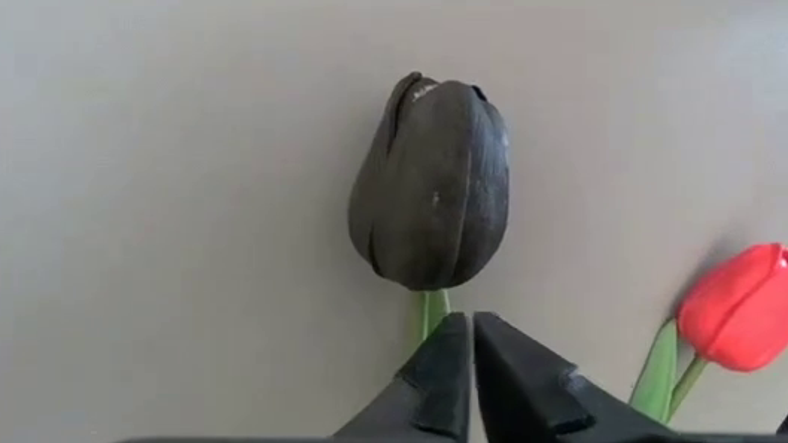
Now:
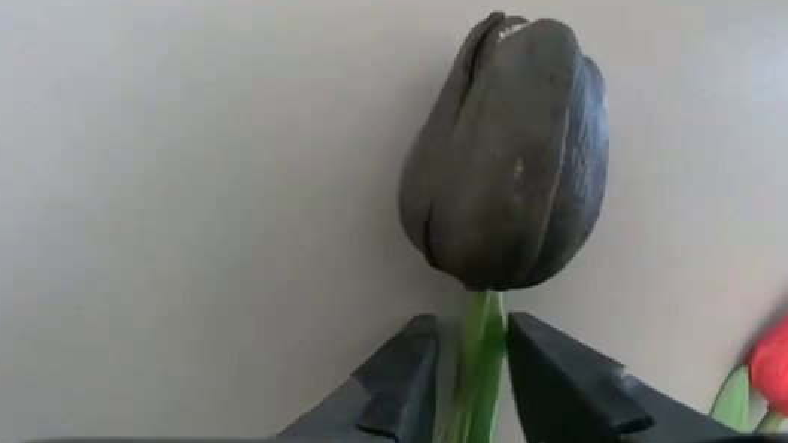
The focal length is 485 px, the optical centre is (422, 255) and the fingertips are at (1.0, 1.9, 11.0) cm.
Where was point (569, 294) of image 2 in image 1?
[505, 270]
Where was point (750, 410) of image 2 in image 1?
[678, 357]
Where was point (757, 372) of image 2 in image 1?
[683, 322]
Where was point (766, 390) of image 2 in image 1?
[690, 337]
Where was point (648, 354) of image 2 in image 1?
[585, 312]
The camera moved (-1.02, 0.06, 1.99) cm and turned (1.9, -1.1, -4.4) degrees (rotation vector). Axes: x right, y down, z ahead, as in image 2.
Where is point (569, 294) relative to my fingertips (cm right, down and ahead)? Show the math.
Same point in image 1: (505, 270)
Lens distortion: small
Corrected for the turn = (505, 270) rotated by (-1.9, 1.1, 4.4) degrees = (513, 293)
Parallax in x = 513 - 569 = -56 px
Pixels from centre = 513 - 422 = 91 px
Depth = (focal length · move right - pixels from centre · move ahead) / parallax = (485 · (-1.02) - 91 · 1.99) / (-56) = (-494.7 - 181.09) / (-56) = -675.79 / (-56) = 12.1 cm
Right of the camera = (x - centre x) · depth / focal length = (569 - 422) · 12.1 / 485 = 3.7 cm
Down from the camera = (y - centre y) · depth / focal length = (294 - 255) · 12.1 / 485 = 1.0 cm
From the fingertips = (right, down, depth) - fingertips = (3.7, 1.0, 12.1) - (1.0, 1.9, 11.0) = (2.7, -0.9, 1.1) cm
Is that point where the fingertips would close? maybe
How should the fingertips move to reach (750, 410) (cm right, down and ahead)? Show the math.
Same point in image 1: (678, 357)
Lens distortion: small
Corrected for the turn = (678, 357) rotated by (-1.9, 1.1, 4.4) degrees = (683, 395)
Parallax in x = 683 - 750 = -67 px
Pixels from centre = 683 - 422 = 261 px
Depth = (focal length · move right - pixels from centre · move ahead) / parallax = (485 · (-1.02) - 261 · 1.99) / (-67) = (-494.7 - 519.39) / (-67) = -1014.09 / (-67) = 15.1 cm
Right of the camera = (x - centre x) · depth / focal length = (750 - 422) · 15.1 / 485 = 10.2 cm
Down from the camera = (y - centre y) · depth / focal length = (410 - 255) · 15.1 / 485 = 4.8 cm
From the fingertips = (right, down, depth) - fingertips = (10.2, 4.8, 15.1) - (1.0, 1.9, 11.0) = (9.2, 2.9, 4.1) cm
Is that point where the fingertips would close? no
